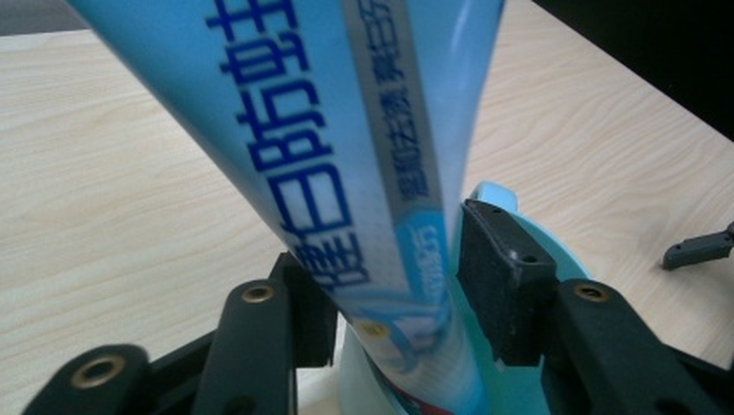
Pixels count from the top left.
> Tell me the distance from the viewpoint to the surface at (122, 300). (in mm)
190 mm
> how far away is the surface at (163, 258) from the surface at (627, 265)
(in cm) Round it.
31 cm
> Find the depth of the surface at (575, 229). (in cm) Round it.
29 cm
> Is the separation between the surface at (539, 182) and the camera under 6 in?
no
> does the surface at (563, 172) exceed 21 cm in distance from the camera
yes
